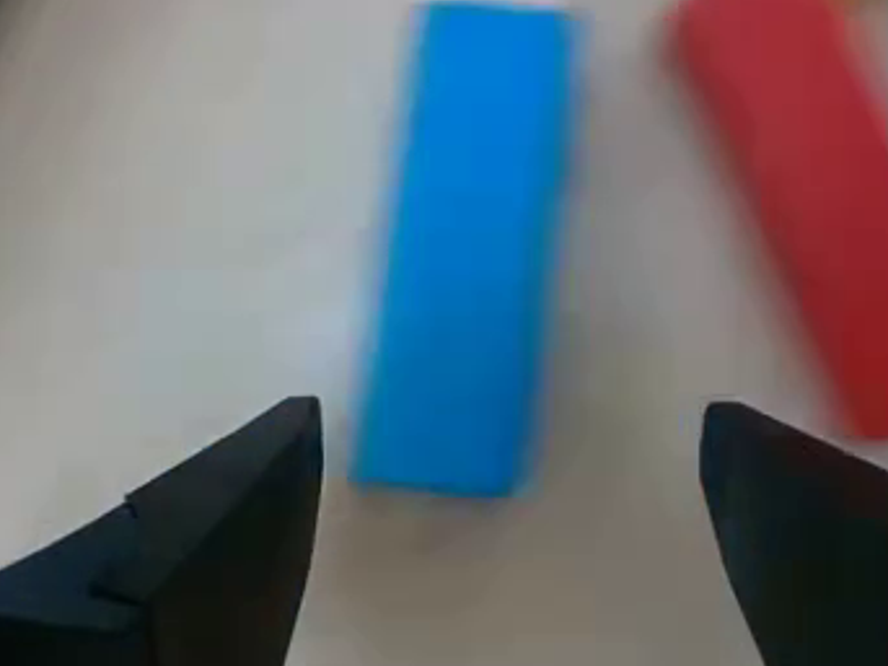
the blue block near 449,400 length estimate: 7 cm.
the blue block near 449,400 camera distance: 12 cm.
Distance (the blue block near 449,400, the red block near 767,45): 7 cm.
